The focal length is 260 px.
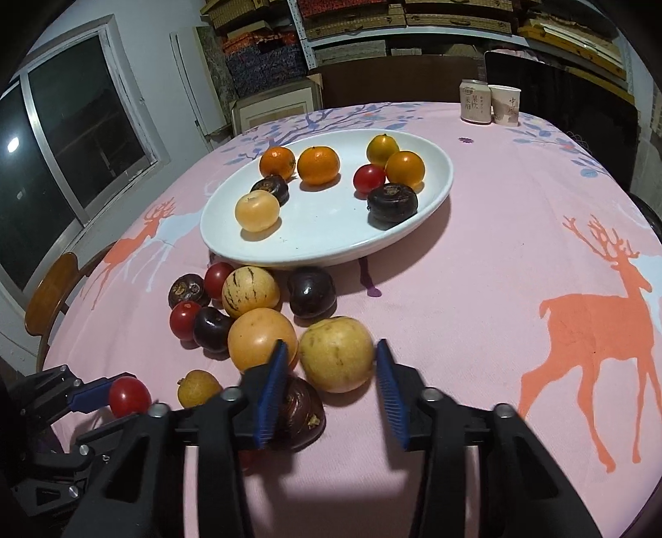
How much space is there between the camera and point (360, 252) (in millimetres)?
159

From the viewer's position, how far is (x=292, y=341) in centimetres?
13.9

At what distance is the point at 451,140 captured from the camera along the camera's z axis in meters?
0.323

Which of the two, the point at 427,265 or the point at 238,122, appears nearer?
the point at 427,265

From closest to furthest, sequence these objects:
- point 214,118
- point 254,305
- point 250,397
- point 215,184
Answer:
point 250,397 → point 254,305 → point 215,184 → point 214,118

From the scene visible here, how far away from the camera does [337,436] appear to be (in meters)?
0.113

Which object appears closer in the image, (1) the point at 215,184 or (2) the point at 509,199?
(2) the point at 509,199

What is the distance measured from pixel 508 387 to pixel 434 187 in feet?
0.563

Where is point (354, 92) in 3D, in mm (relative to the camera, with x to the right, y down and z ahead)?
(114, -1006, 1076)

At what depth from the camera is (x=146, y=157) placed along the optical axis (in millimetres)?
1041

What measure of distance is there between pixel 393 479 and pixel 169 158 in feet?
5.340

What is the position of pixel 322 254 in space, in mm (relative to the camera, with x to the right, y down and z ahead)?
(-6, -16, 151)

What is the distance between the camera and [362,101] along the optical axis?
1.102 meters

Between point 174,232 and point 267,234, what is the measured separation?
0.179 metres

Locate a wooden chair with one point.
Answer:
(47, 293)

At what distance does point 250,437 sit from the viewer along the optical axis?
6.2 cm

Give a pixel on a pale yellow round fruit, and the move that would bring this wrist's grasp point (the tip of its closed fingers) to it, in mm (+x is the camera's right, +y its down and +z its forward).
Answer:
[335, 359], offset (0, -3, -24)

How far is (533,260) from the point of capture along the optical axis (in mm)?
152

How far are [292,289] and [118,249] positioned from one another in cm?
38.3
